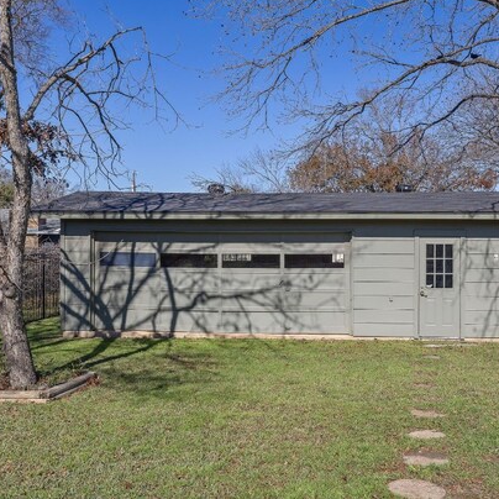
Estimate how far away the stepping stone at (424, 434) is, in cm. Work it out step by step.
Endpoints: (408, 434), (444, 434)
Actual size ~ 34.9 cm
Apparent size = 444 - 408 = 36 px
Focal length ~ 650 px
Depth = focal length * actual size / apparent size = 650 * 34.9 / 36 = 630.1 cm
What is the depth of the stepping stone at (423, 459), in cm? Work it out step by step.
Endpoints: (402, 459), (449, 462)
Actual size ~ 38.7 cm
Apparent size = sqrt((449 - 402)**2 + (462 - 459)**2) = 47 px
Depth = focal length * actual size / apparent size = 650 * 38.7 / 47 = 535.2 cm
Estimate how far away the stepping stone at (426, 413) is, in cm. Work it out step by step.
Endpoints: (410, 412), (445, 415)
Actual size ~ 37.3 cm
Apparent size = sqrt((445 - 410)**2 + (415 - 412)**2) = 35 px
Depth = focal length * actual size / apparent size = 650 * 37.3 / 35 = 692.7 cm
